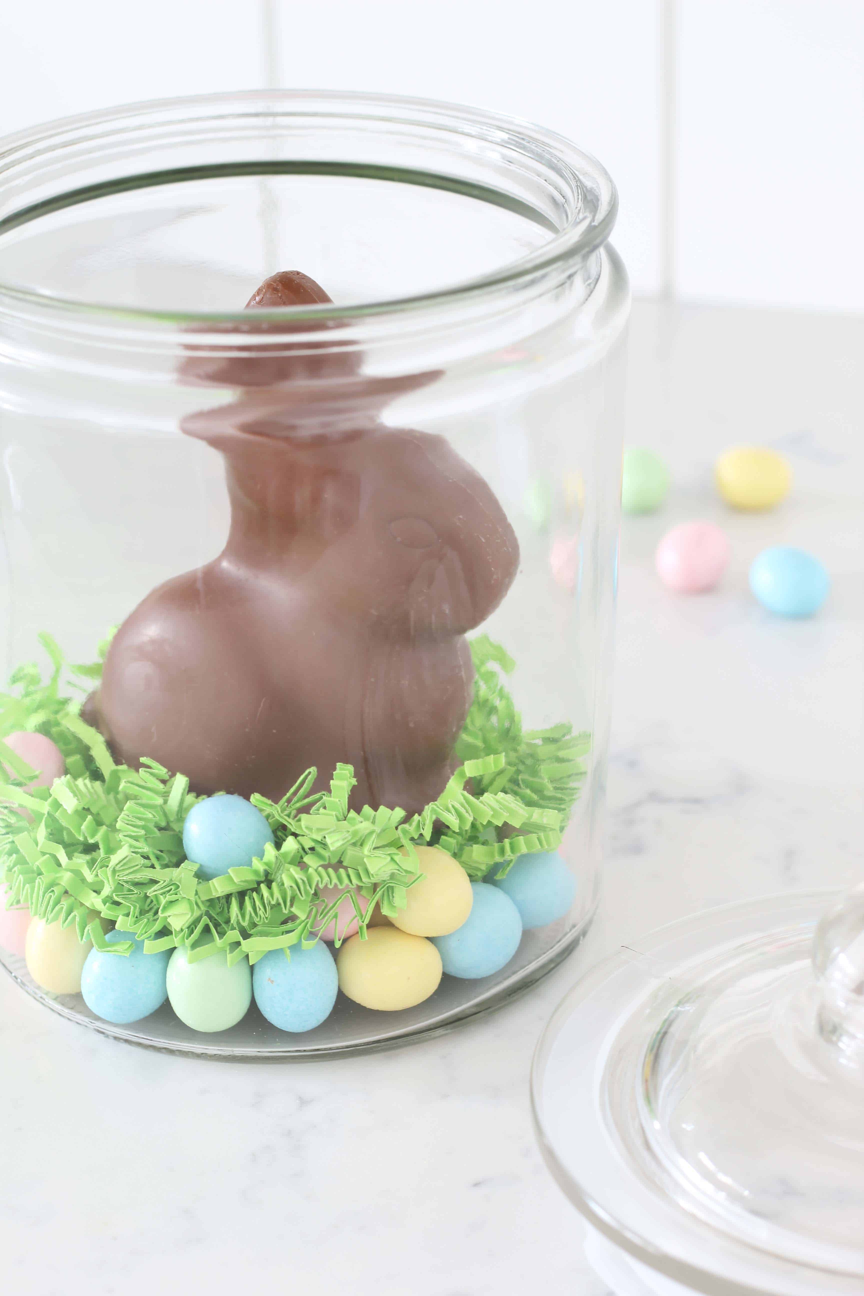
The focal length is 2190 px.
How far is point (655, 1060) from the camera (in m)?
0.53
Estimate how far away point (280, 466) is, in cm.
53.3
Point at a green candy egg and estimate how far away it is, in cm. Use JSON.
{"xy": [209, 990], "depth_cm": 54.7}
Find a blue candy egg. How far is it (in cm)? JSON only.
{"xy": [224, 835], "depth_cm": 53.9}
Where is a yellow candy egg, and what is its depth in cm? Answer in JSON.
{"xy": [389, 970], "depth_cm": 55.4}
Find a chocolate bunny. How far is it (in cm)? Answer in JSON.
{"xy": [316, 592], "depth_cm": 54.4}
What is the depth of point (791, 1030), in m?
0.53
